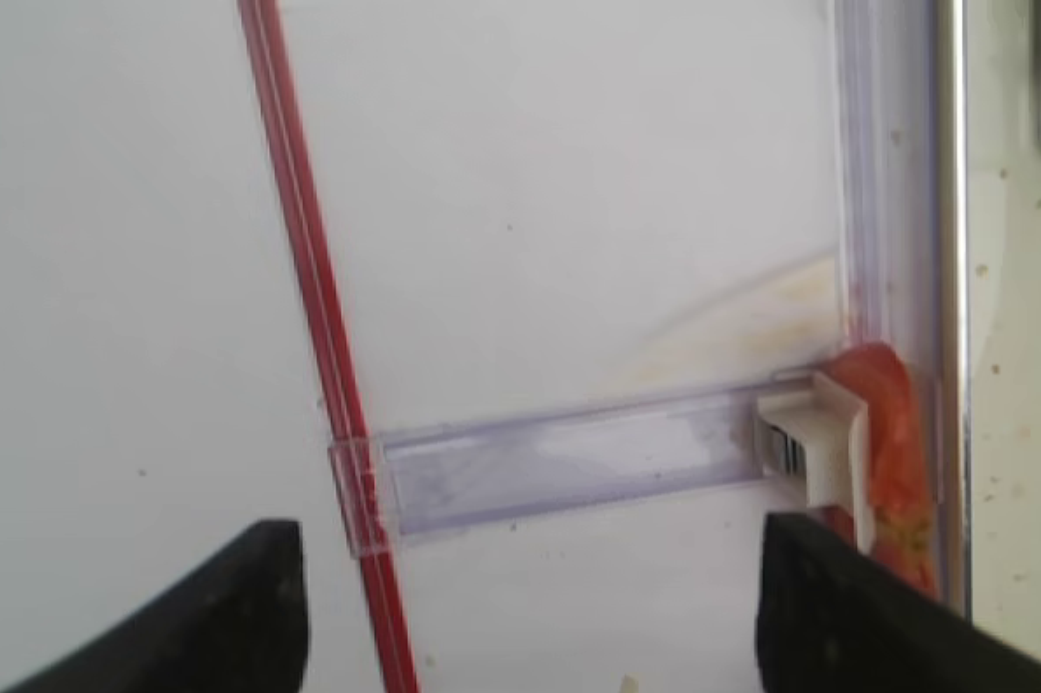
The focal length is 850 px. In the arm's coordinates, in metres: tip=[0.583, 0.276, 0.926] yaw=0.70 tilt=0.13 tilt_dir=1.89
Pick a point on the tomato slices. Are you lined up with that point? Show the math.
Tomato slices: at (893, 459)
Going straight down, the gripper lands at: (503, 349)
Error right in the picture ≈ 0.099 m
Error up in the picture ≈ -0.018 m
Picture right, in the arm's axes = (cos(yaw), sin(yaw)) = (cos(0.70), sin(0.70)) = (0.765, 0.644)
Picture up, in the arm's axes = (-sin(yaw), cos(yaw)) = (-0.644, 0.765)
Move = error right * picture right + error up * picture up = 0.099 * (0.765, 0.644) + (-0.018) * (-0.644, 0.765) = (0.087, 0.050) m
Target = tip + move = (0.583, 0.276) + (0.087, 0.050) = (0.670, 0.326) m
Length of the move = sqrt(0.087^2 + 0.050^2) = 0.100 m
Lined up (within 0.02 m)? 0.100 >= 0.02, so no
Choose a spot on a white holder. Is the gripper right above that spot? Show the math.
White holder: at (816, 452)
Going straight down, the gripper lands at: (503, 349)
Error right in the picture ≈ 0.083 m
Error up in the picture ≈ -0.019 m
Picture right, in the arm's axes = (cos(yaw), sin(yaw)) = (cos(0.70), sin(0.70)) = (0.765, 0.644)
Picture up, in the arm's axes = (-sin(yaw), cos(yaw)) = (-0.644, 0.765)
Move = error right * picture right + error up * picture up = 0.083 * (0.765, 0.644) + (-0.019) * (-0.644, 0.765) = (0.076, 0.039) m
Target = tip + move = (0.583, 0.276) + (0.076, 0.039) = (0.659, 0.315) m
Length of the move = sqrt(0.076^2 + 0.039^2) = 0.085 m
Lined up (within 0.02 m)? 0.085 >= 0.02, so no
